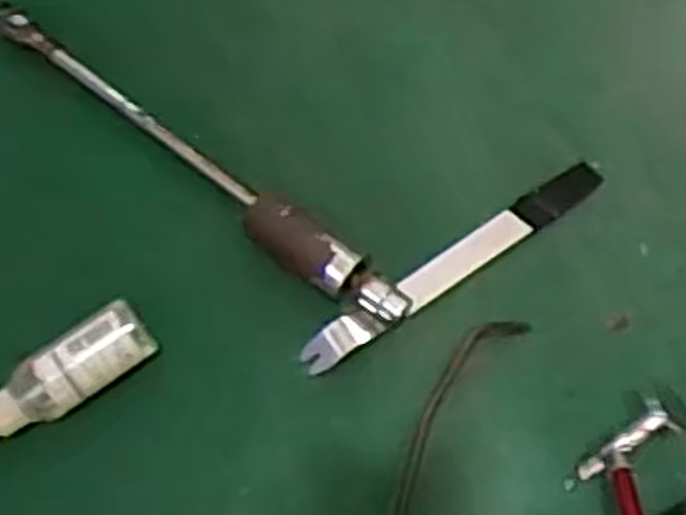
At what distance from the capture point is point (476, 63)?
78.2cm

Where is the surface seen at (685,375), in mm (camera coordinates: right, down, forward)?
(226, 78, 705)

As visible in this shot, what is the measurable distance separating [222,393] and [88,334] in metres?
0.10

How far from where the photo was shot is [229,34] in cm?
78.8

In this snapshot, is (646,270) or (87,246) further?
(87,246)

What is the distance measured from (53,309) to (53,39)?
19.9cm

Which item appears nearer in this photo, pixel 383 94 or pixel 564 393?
pixel 564 393

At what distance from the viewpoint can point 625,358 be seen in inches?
27.96

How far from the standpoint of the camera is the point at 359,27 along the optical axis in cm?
78.9

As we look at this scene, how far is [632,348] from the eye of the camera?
0.71 meters

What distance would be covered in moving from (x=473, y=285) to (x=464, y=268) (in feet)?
0.04

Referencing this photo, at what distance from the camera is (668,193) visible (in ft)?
2.43

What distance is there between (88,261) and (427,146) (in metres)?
0.27

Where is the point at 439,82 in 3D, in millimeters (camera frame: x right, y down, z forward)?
(71, -129, 781)

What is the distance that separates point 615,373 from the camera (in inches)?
27.94

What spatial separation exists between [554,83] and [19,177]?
0.40 m

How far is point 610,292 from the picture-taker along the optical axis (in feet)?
2.38

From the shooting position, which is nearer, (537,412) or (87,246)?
(537,412)

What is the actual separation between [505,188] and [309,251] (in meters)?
0.15

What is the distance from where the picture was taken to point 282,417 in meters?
0.75

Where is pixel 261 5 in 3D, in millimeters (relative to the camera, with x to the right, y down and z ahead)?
(-61, -187, 791)
